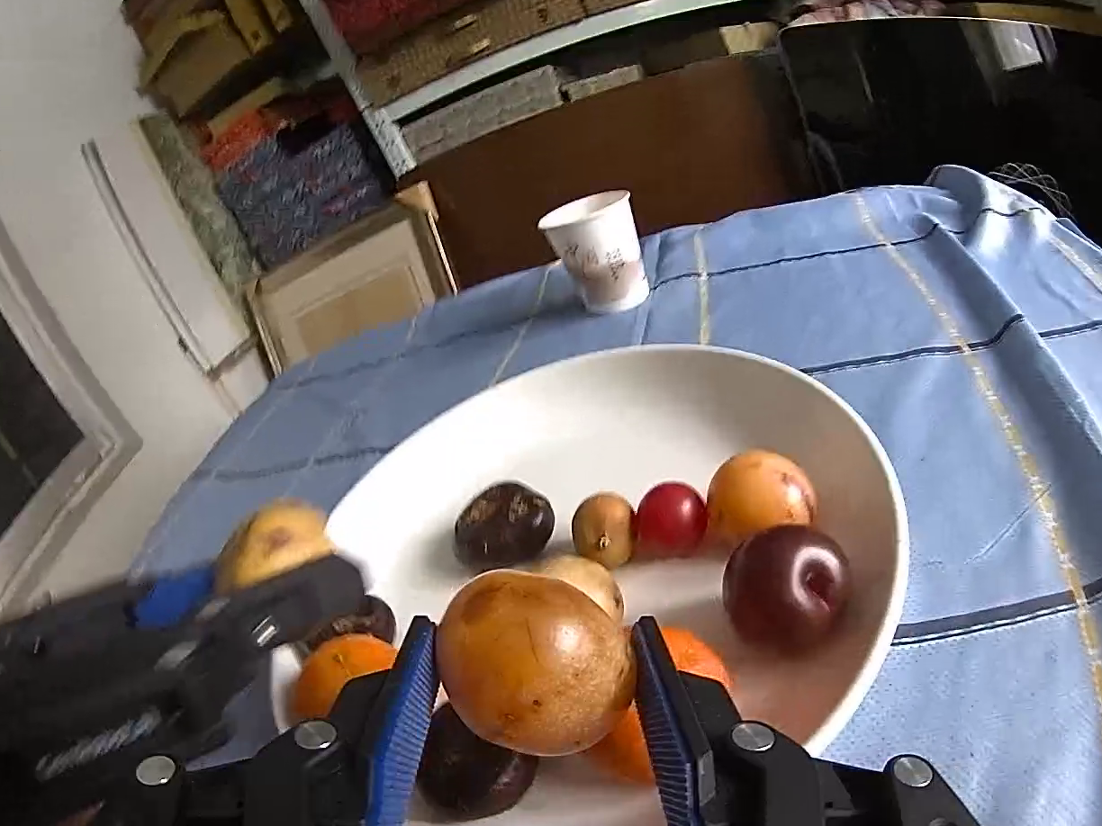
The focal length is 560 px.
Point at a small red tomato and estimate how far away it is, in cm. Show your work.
Pixel: (671, 520)
Opposite edges: (669, 481), (671, 557)
Span in pixels = sqrt((671 - 669)**2 + (557 - 481)**2) = 76 px
Actual span ~ 2.8 cm
Distance from the camera = focal length * actual span / span in pixels = 560 * 2.8 / 76 = 20.6 cm
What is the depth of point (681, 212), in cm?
106.6
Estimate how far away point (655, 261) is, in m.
0.449
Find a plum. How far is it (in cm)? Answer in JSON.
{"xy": [786, 587], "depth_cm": 14.1}
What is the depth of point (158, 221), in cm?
115.3
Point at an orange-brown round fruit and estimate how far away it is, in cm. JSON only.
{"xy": [537, 662], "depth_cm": 10.2}
